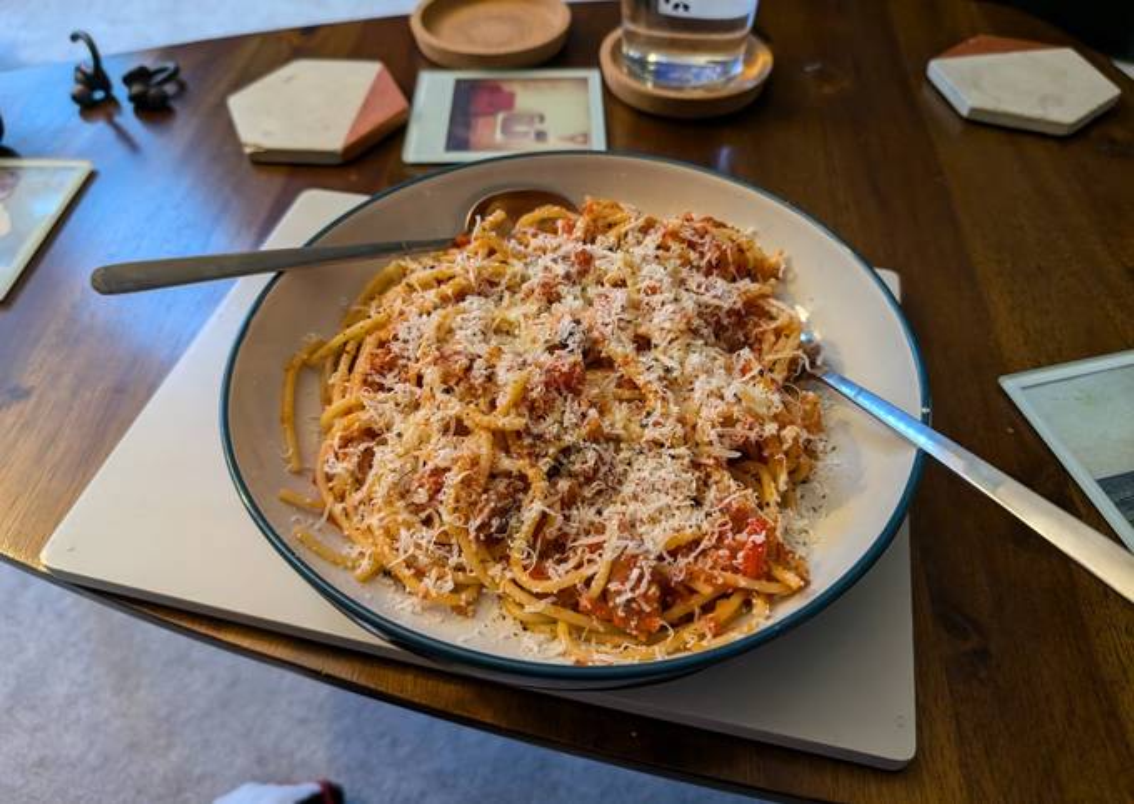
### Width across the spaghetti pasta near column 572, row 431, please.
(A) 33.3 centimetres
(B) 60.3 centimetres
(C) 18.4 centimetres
C

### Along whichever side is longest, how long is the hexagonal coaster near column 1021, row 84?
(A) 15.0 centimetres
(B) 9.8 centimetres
B

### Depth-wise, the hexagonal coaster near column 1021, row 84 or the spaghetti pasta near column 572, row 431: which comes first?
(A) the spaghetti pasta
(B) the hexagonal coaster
A

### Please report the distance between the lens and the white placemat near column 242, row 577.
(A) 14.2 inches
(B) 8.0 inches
A

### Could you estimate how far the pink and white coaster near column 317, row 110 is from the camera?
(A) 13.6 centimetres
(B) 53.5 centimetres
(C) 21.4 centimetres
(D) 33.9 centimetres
B

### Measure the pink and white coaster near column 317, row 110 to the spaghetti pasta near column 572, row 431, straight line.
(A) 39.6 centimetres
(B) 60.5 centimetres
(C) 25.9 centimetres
C

